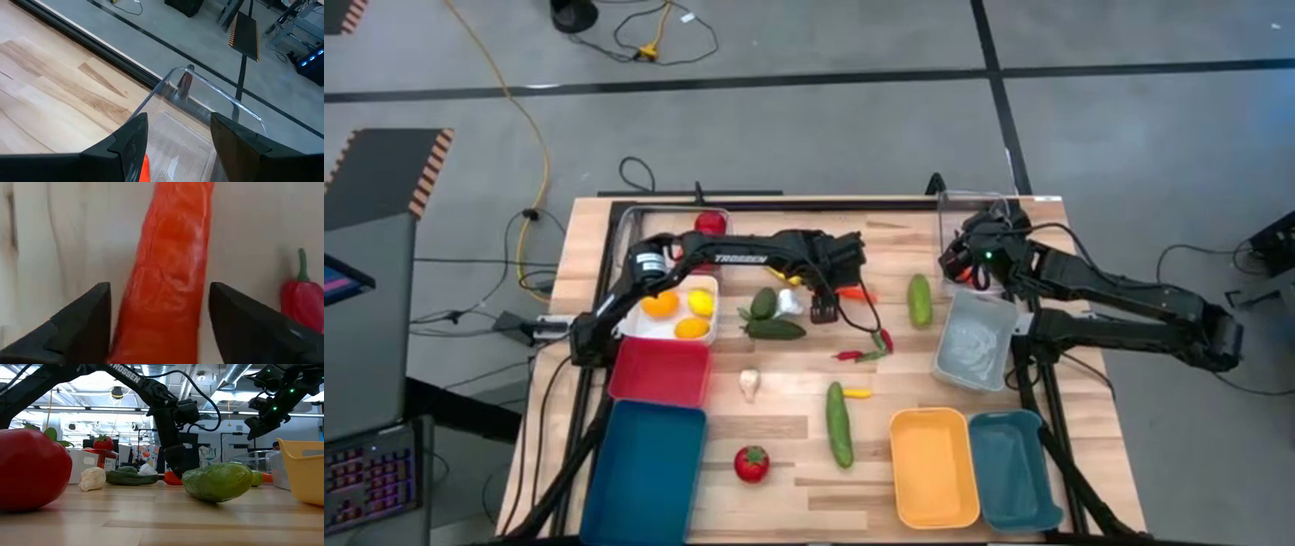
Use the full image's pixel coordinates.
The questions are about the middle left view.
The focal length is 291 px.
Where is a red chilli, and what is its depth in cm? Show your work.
Pixel: (305, 301)
Edges: (281, 307), (321, 287)
Size in pixels = √((321 − 281)² + (307 − 287)²) = 45 px
Actual size ≈ 1.6 cm
Distance from the camera = focal length × actual size / size in pixels = 291 × 1.6 / 45 = 10.3 cm
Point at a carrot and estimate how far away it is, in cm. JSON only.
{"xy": [171, 253], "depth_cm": 9.1}
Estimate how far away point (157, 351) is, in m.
0.089
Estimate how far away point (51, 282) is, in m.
0.133
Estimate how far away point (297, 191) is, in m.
0.114
